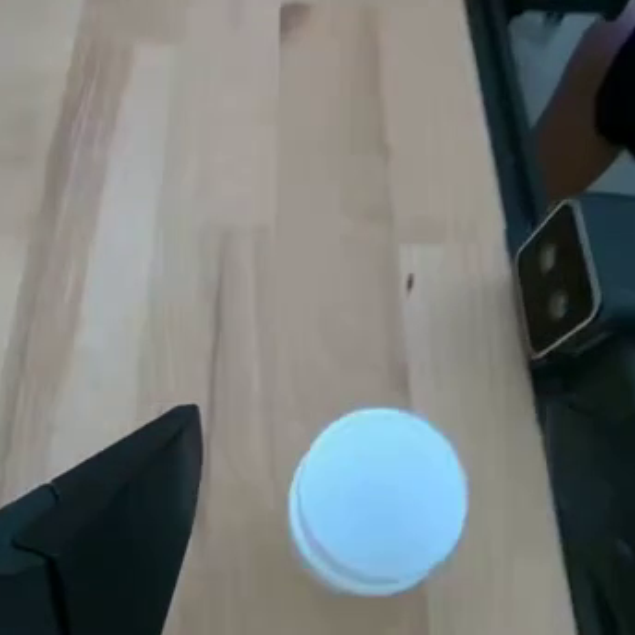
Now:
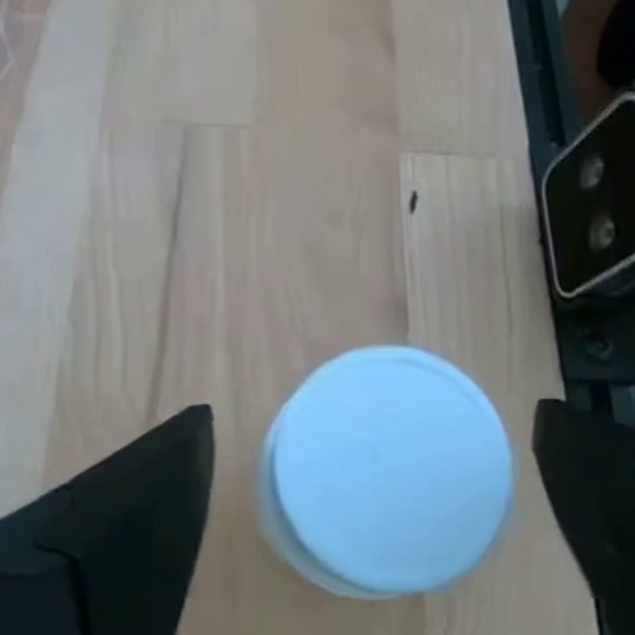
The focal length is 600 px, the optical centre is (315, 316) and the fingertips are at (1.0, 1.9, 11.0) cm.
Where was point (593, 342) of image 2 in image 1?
[564, 392]
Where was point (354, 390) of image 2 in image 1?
[350, 440]
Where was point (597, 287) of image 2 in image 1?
[558, 349]
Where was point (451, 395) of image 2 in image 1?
[420, 440]
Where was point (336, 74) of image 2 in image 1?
[342, 181]
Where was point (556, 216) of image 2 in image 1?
[526, 291]
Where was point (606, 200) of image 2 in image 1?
[559, 280]
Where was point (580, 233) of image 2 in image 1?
[542, 306]
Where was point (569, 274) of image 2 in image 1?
[537, 339]
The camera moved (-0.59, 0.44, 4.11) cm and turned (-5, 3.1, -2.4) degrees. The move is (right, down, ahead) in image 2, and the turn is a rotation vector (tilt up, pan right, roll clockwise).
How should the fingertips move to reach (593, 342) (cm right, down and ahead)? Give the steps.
Same point in image 1: (564, 392)
Lens distortion: small
Without the rotation = (564, 392) rotated by (5, -3.1, 2.4) degrees = (523, 348)
Parallax in x = 523 - 593 = -70 px
Pixels from centre = 523 - 315 = 208 px
Depth = (focal length · move right - pixels from centre · move ahead) / parallax = (600 · (-0.59) - 208 · 4.11) / (-70) = (-354 - 854.88) / (-70) = -1208.88 / (-70) = 17.3 cm
Right of the camera = (x - centre x) · depth / focal length = (593 - 315) · 17.3 / 600 = 8.0 cm
Down from the camera = (y - centre y) · depth / focal length = (342 - 316) · 17.3 / 600 = 0.7 cm
From the fingertips = (right, down, depth) - fingertips = (8.0, 0.7, 17.3) - (1.0, 1.9, 11.0) = (7.0, -1.2, 6.3) cm
If I closed now, would that point be between the fingertips? no
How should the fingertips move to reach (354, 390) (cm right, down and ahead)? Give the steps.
Same point in image 1: (350, 440)
Lens distortion: small
Without the rotation = (350, 440) rotated by (5, -3.1, 2.4) degrees = (313, 387)
Parallax in x = 313 - 354 = -41 px
Pixels from centre = 313 - 315 = -2 px
Depth = (focal length · move right - pixels from centre · move ahead) / parallax = (600 · (-0.59) - (-2) · 4.11) / (-41) = (-354 - (-8.22)) / (-41) = -345.78 / (-41) = 8.4 cm
Right of the camera = (x - centre x) · depth / focal length = (354 - 315) · 8.4 / 600 = 0.5 cm
Down from the camera = (y - centre y) · depth / focal length = (390 - 316) · 8.4 / 600 = 1.0 cm
From the fingertips = (right, down, depth) - fingertips = (0.5, 1.0, 8.4) - (1.0, 1.9, 11.0) = (-0.5, -0.9, -2.6) cm
If I closed now, would that point be between the fingertips? maybe
